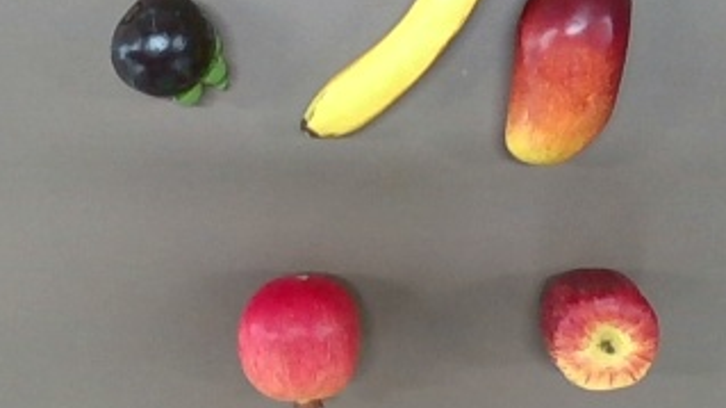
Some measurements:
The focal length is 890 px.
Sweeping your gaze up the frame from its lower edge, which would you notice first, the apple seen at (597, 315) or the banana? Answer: the apple
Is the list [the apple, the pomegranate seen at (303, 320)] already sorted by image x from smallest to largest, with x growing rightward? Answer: no
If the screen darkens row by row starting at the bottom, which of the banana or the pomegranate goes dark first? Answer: the pomegranate
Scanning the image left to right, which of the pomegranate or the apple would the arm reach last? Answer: the apple
